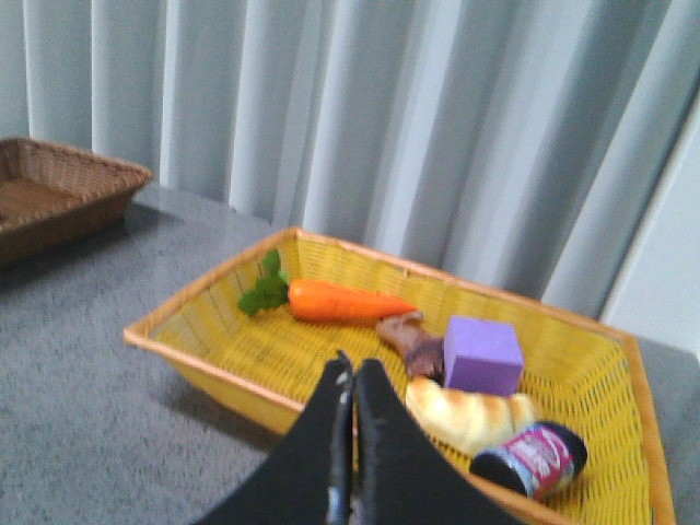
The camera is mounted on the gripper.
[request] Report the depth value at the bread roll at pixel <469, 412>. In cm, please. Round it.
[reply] Around 43 cm.
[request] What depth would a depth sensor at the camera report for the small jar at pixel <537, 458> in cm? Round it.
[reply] Around 37 cm.
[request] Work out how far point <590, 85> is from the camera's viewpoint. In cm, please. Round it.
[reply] Around 65 cm.
